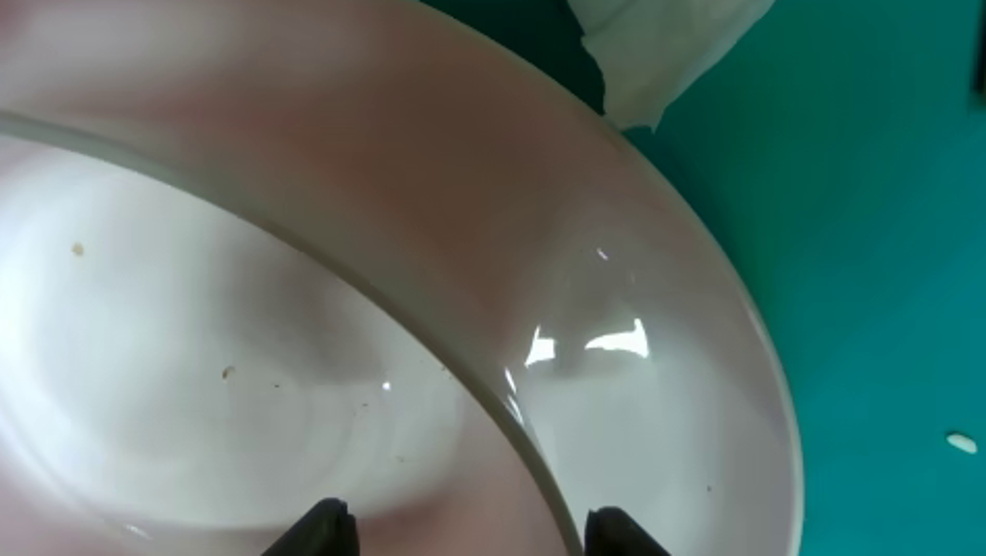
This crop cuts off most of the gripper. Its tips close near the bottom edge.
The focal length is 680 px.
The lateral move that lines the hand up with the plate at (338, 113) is 0.7 inches to the left.
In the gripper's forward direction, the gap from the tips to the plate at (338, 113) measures 0.8 inches.
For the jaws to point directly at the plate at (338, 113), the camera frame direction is up.
